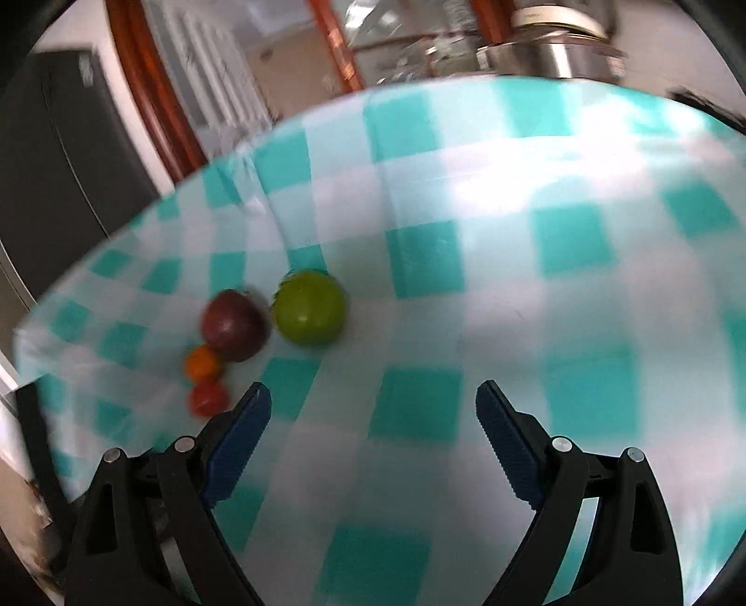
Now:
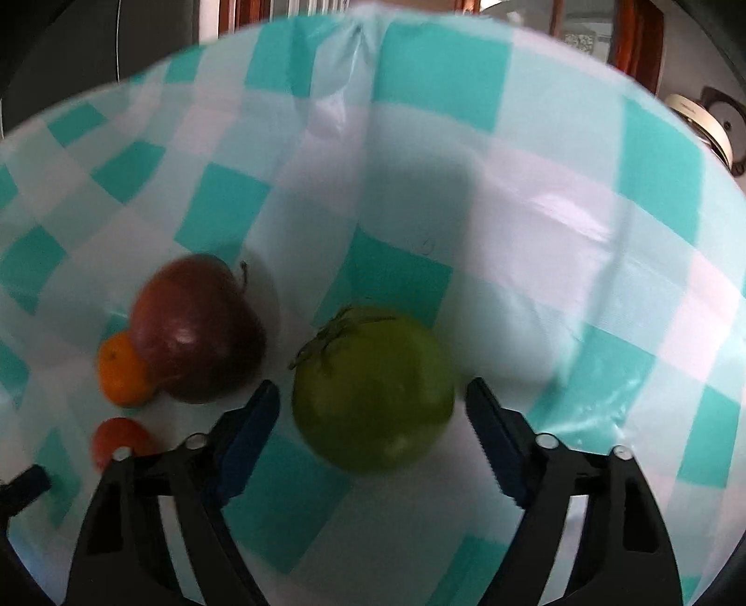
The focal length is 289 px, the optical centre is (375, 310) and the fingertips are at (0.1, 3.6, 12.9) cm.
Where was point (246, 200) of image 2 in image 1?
[237, 263]
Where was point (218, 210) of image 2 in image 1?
[226, 275]
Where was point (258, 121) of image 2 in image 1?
[225, 224]
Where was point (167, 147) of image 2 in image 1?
[182, 256]
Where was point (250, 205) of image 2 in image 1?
[239, 264]
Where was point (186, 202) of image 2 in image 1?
[207, 278]
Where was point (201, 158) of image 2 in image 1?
[205, 254]
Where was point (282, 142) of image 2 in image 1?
[241, 228]
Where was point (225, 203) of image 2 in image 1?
[228, 270]
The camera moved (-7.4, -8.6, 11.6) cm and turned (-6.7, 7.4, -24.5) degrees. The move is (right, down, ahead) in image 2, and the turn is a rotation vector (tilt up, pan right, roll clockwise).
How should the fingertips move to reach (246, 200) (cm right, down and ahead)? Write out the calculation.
Match in image 1: (237, 263)
Lens distortion: too large to triangulate
Estimated depth ≈ 13.7 cm
Right of the camera ≈ -7.0 cm
Down from the camera ≈ -5.9 cm
Offset = (right, down, depth) - fingertips = (-7.0, -5.9, 13.7) - (0.1, 3.6, 12.9) = (-7.1, -9.5, 0.8) cm
Would closing now pinch that exact spot? no
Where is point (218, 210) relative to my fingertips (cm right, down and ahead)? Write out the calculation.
Match in image 1: (226, 275)
Lens distortion: too large to triangulate
Estimated depth ≈ 13.7 cm
Right of the camera ≈ -8.8 cm
Down from the camera ≈ -5.6 cm
Offset = (right, down, depth) - fingertips = (-8.8, -5.6, 13.7) - (0.1, 3.6, 12.9) = (-8.9, -9.2, 0.8) cm
Would closing now pinch that exact spot? no
